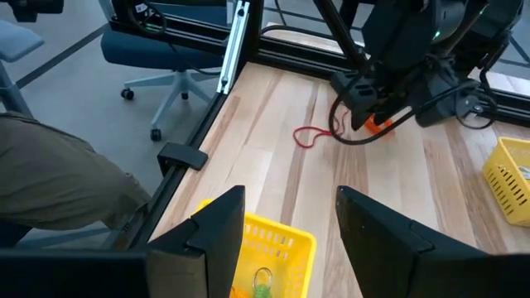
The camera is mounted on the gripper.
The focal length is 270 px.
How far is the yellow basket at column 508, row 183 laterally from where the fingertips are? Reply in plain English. The left/right gap between the gripper fingers and the yellow basket at column 508, row 183 measures 30.0 centimeters to the right.
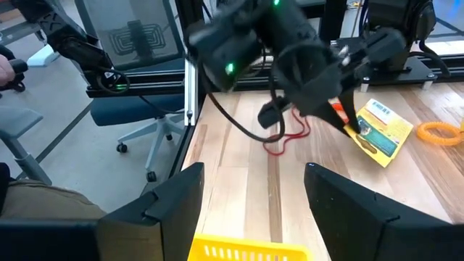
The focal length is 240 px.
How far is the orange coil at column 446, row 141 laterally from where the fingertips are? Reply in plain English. The left/right gap between the gripper fingers and the orange coil at column 446, row 141 measures 28.6 centimeters to the right.
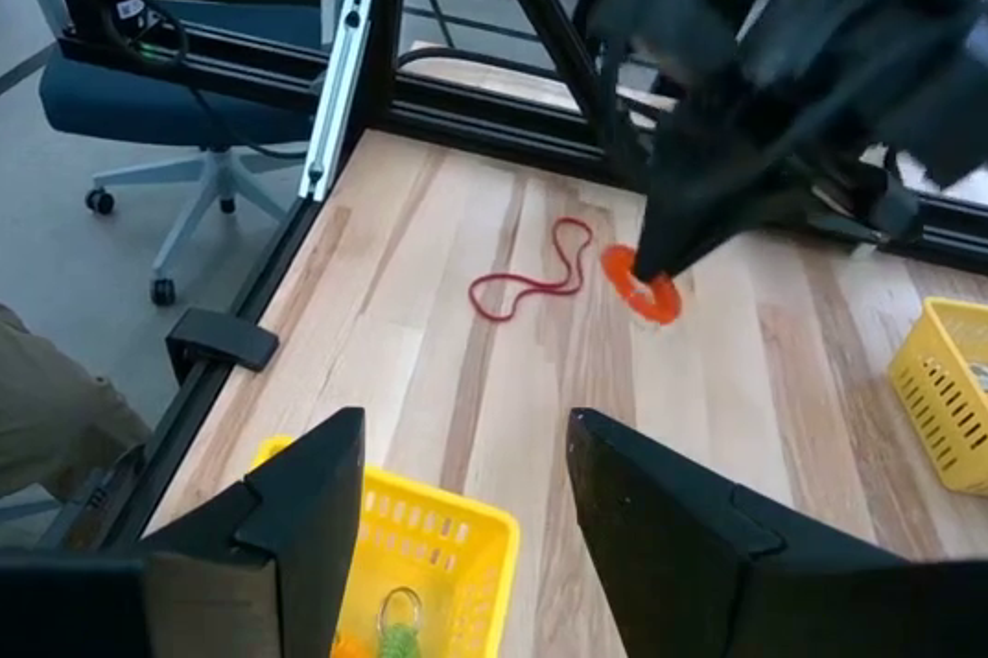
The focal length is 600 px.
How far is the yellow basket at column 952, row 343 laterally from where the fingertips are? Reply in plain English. The left/right gap between the gripper fingers and the yellow basket at column 952, row 343 measures 29.9 centimeters to the right.
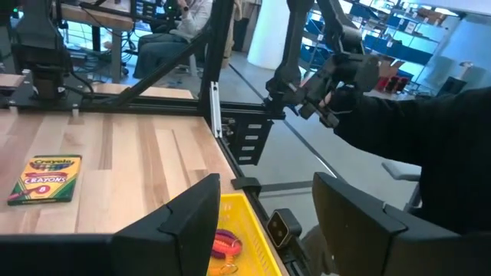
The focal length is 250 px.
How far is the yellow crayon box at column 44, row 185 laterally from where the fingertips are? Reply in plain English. The left/right gap between the gripper fingers and the yellow crayon box at column 44, row 185 measures 31.9 centimeters to the left.
